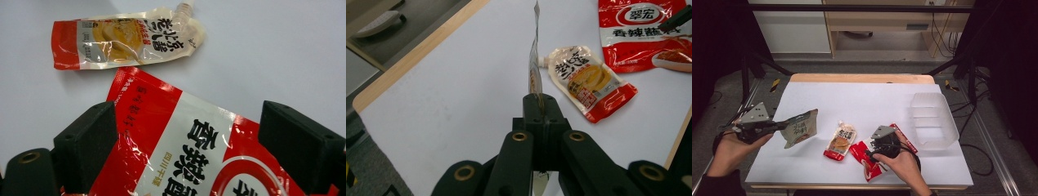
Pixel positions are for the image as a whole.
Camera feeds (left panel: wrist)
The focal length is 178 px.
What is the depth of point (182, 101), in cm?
17.1
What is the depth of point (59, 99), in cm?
16.8
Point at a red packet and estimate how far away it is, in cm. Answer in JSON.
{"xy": [196, 150], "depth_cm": 15.2}
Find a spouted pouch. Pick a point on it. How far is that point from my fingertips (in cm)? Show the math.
Where the fingertips would meet: at (186, 108), depth ≈ 11.2 cm
Spouted pouch: at (127, 39), depth ≈ 18.2 cm
Forward = object depth − fingertip depth = 18.2 − 11.2 = 7.0 cm
Right of the fingertips ≈ -5.6 cm
Down from the fingertips ≈ -6.7 cm
Straight-line distance = √(forward² + right² + down²) = √(7.0² + (-5.6)² + (-6.7)²) = 11.2 cm
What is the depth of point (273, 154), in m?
0.086
